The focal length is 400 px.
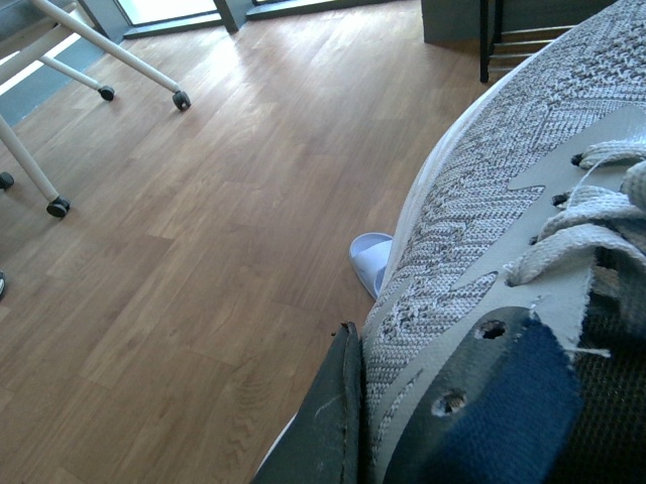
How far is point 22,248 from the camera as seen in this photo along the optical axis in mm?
1144

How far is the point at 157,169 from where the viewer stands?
1.173m

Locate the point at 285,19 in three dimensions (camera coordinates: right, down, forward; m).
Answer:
(-0.153, -0.921, 1.619)

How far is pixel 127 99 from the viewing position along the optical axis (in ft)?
5.381

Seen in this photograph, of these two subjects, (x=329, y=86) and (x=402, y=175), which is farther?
(x=329, y=86)

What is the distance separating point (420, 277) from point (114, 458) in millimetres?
731

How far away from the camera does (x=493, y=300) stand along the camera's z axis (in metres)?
0.074

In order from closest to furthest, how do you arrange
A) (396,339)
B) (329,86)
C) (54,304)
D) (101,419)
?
(396,339) < (101,419) < (54,304) < (329,86)

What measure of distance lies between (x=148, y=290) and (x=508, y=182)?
0.865 m

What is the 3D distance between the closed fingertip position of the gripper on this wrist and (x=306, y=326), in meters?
0.576

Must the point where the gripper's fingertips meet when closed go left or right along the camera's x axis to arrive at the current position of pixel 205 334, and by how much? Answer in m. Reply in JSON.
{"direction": "left", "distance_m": 0.222}

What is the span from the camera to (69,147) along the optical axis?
152.1 cm

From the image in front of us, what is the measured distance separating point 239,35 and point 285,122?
81.8 centimetres

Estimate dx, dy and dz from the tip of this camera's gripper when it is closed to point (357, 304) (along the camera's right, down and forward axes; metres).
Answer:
(0.048, 0.071, 0.555)

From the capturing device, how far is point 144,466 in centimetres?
61.3

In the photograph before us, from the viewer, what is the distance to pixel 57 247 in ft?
3.564

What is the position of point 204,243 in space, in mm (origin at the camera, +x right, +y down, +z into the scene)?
(-261, -8, 887)

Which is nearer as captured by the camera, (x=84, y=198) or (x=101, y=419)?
(x=101, y=419)

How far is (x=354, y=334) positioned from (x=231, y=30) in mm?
1935

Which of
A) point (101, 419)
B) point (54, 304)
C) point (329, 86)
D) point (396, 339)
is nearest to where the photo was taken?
point (396, 339)

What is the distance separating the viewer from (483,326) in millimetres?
65

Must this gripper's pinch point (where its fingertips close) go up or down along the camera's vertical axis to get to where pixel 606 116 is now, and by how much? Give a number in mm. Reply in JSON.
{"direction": "up", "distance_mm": 55}

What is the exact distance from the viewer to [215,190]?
100.5cm

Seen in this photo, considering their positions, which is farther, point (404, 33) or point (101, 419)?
point (404, 33)

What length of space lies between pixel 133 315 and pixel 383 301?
84.0cm

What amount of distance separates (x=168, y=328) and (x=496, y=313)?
788mm

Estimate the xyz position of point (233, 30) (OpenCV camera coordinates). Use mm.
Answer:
(-385, -934, 1726)
